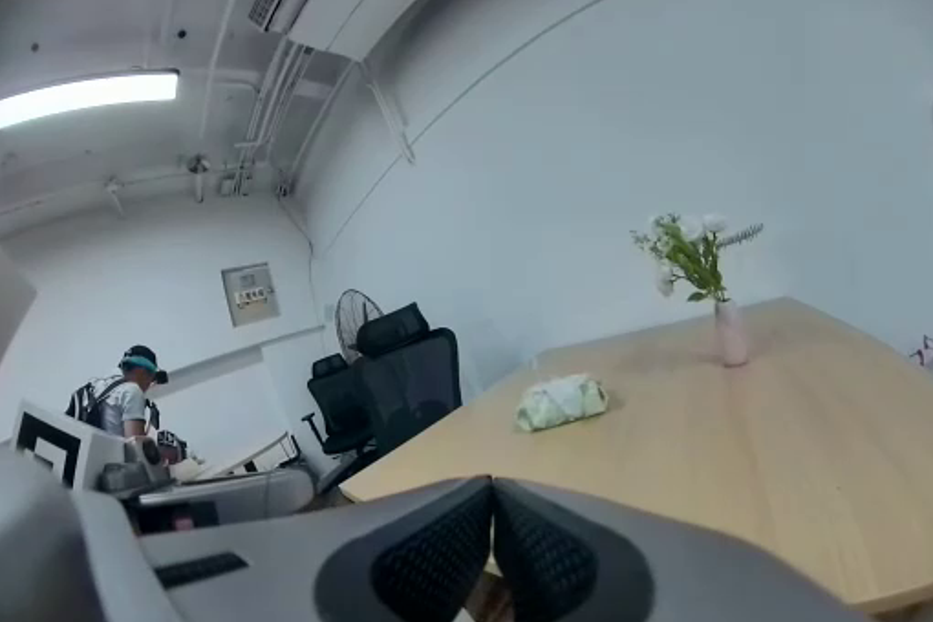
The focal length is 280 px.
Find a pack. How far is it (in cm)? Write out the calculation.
Location: (562, 405)
Edges: (516, 413), (602, 389)
Apparent size = √((602 - 516)² + (413 - 389)²) = 89 px
Actual size ≈ 16.2 cm
Distance from the camera = focal length · actual size / apparent size = 280 · 16.2 / 89 = 51.0 cm
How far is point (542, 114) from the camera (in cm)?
96.1
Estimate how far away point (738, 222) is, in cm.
71.3
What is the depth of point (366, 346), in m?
1.146
